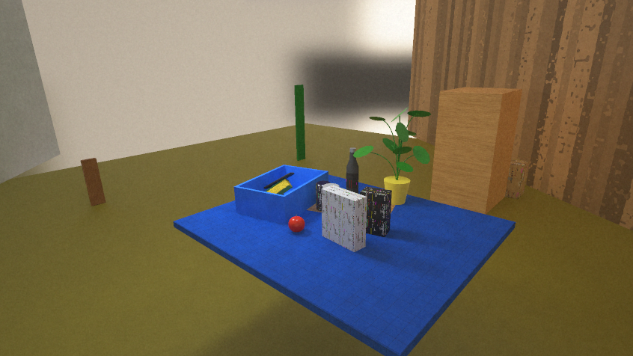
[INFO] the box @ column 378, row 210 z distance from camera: 4.2 feet.
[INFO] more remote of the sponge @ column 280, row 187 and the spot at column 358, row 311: The sponge @ column 280, row 187.
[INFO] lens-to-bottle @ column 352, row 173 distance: 5.5 feet.
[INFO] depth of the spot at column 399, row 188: 5.1 feet.
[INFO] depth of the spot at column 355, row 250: 4.0 feet.
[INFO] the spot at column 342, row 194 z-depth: 3.9 feet.
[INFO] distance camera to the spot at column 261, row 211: 4.8 feet.
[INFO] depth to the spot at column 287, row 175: 5.1 feet.
